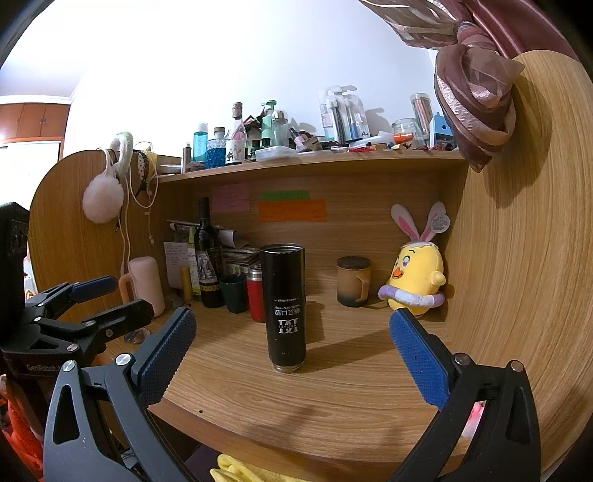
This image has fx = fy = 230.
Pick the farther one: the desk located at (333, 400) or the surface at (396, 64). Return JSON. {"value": "surface at (396, 64)"}
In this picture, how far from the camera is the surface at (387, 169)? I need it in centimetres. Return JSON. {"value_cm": 50.4}
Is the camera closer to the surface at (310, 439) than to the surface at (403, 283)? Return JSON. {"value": true}
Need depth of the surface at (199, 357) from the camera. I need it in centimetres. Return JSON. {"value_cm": 37.7}
